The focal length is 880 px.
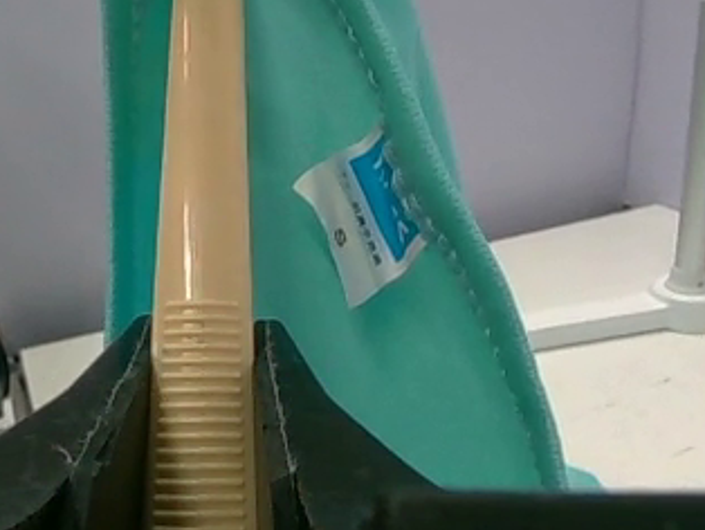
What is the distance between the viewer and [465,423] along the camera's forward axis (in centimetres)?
17.8

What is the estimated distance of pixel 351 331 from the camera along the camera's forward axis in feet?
0.54

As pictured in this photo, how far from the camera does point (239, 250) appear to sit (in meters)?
0.13

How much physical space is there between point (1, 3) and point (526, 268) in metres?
0.54

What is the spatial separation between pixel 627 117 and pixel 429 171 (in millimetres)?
906

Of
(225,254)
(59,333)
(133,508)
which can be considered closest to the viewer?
(133,508)

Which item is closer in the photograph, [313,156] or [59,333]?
[313,156]

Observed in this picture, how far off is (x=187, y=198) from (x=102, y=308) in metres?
0.73

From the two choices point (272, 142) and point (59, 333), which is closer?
point (272, 142)

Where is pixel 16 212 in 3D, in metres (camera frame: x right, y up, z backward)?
(-0.301, 0.047, -0.760)

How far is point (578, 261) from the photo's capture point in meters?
0.88

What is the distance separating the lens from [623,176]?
3.419 ft

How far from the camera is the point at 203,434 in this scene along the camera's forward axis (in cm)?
11.3

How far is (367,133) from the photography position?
16.7cm

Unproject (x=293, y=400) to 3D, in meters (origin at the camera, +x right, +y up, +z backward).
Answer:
(-0.007, -0.016, -0.105)

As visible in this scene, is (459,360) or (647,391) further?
(647,391)

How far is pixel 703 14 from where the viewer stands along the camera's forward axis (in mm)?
656

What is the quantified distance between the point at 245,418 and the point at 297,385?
0.01 meters

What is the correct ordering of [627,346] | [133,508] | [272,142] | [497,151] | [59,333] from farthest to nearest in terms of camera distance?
[497,151] → [59,333] → [627,346] → [272,142] → [133,508]

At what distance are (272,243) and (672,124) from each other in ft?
2.96

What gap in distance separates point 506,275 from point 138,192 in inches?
28.58

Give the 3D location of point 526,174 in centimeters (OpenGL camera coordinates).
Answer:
(18.6, 9.9, -98.3)

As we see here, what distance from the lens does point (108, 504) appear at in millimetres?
88
